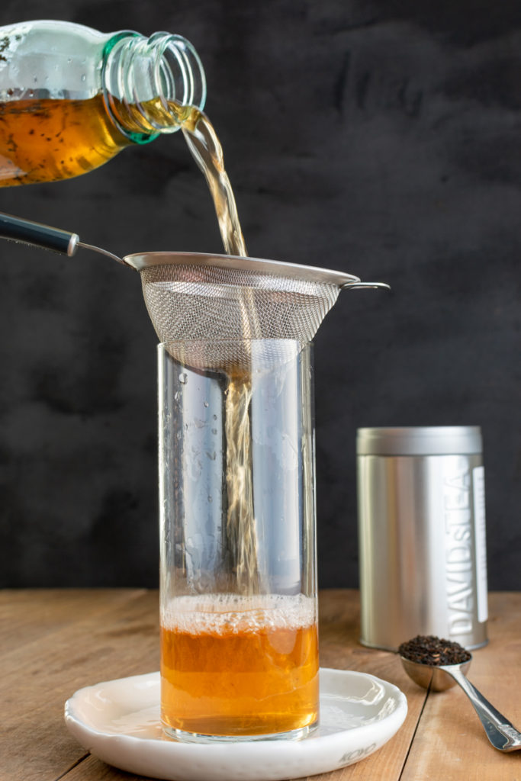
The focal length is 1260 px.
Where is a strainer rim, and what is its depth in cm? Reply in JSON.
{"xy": [242, 265], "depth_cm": 50.3}
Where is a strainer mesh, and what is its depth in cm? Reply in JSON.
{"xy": [233, 303], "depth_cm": 52.1}
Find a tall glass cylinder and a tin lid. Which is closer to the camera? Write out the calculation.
Tall glass cylinder: at (236, 539), depth: about 48.4 cm
Tin lid: at (420, 440), depth: about 68.6 cm
Depths: 48.4 < 68.6
Answer: tall glass cylinder
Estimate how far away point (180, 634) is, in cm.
49.0
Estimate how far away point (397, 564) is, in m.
0.68
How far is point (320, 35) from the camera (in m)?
0.94
